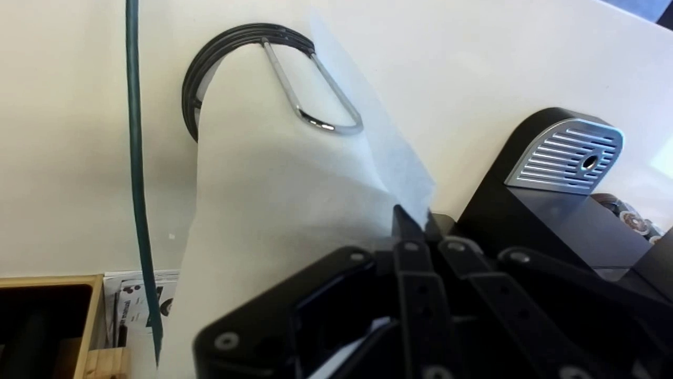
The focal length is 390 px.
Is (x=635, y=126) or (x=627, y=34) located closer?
(x=627, y=34)

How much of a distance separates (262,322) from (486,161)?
539mm

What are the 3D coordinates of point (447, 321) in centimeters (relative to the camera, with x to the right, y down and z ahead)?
(2.4, 2.9, 8.5)

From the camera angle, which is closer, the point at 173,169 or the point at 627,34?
the point at 173,169

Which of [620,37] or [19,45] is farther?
[620,37]

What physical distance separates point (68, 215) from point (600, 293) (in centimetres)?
48.6

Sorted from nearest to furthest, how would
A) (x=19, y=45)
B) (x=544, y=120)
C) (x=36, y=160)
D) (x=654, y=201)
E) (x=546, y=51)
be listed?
(x=19, y=45) → (x=36, y=160) → (x=546, y=51) → (x=544, y=120) → (x=654, y=201)

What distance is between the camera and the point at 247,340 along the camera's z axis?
8.6 cm

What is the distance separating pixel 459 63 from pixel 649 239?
427 millimetres

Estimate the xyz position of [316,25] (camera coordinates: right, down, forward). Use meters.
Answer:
(-0.023, -0.164, 0.381)

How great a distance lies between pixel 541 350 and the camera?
0.244 ft

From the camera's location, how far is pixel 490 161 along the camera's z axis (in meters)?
0.57

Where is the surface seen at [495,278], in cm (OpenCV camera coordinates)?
(4.1, 2.3, 10.2)

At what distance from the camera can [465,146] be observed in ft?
1.77

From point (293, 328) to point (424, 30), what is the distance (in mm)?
399

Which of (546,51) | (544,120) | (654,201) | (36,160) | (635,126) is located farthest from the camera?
(654,201)

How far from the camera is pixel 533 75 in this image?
494 millimetres

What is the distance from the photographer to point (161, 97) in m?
0.38

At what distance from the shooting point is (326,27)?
1.270 ft

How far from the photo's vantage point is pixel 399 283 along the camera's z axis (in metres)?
0.10

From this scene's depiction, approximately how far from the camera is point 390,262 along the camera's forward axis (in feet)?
0.40

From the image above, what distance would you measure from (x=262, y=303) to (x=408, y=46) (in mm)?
388
